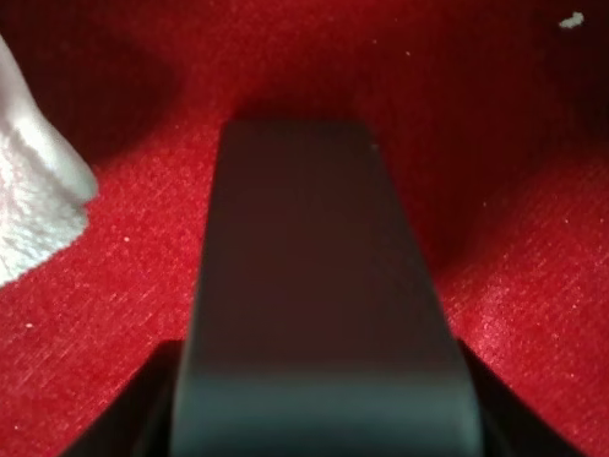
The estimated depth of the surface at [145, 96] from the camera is 16.4 cm.
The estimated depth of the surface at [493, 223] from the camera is 18.6 cm.
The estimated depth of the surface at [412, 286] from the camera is 10.3 cm.
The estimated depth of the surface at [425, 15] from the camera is 16.0 cm.
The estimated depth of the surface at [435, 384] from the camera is 8.6 cm.
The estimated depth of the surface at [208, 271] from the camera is 10.4 cm.
